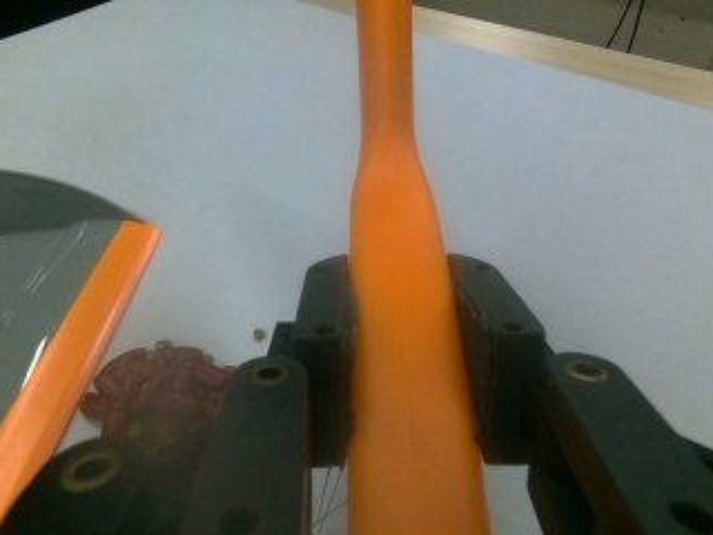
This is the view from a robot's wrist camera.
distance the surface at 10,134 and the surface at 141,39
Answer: About 0.142 meters
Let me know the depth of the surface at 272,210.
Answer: About 0.229 meters
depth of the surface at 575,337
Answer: About 0.173 meters
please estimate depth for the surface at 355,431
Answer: About 0.080 meters
